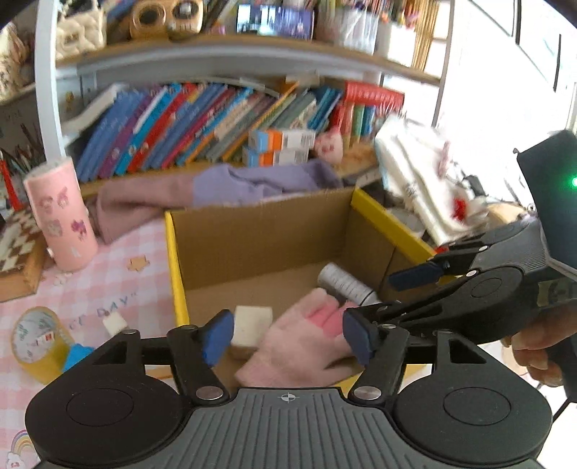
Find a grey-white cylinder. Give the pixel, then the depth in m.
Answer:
(346, 283), 0.320 m

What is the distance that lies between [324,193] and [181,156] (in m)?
0.38

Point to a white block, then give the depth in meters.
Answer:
[252, 322], 0.267 meters

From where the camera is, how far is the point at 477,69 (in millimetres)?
862

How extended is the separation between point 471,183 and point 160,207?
2.087ft

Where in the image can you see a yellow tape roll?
(36, 338)

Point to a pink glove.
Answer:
(302,346)

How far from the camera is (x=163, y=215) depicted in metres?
0.45

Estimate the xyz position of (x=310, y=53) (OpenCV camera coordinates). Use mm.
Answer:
(46, -456, 506)

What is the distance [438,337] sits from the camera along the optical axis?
8.4 centimetres

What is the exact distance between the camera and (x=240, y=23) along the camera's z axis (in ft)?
1.21

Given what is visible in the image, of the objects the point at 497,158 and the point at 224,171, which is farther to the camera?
the point at 497,158

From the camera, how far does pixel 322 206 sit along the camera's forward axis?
1.088ft

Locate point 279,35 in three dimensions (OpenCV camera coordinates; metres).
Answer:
(-0.021, -0.412, 0.399)

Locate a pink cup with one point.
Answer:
(59, 212)

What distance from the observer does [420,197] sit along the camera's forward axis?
44.7 cm

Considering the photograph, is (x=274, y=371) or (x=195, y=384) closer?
(x=195, y=384)

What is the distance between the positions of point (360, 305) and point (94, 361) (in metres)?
0.28

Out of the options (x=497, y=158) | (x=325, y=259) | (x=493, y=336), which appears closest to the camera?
(x=493, y=336)

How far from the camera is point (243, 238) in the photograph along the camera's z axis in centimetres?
31.3

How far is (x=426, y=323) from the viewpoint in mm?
116

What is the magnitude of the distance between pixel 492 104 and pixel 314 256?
1516 millimetres

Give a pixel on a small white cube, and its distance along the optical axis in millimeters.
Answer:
(114, 322), 242 millimeters
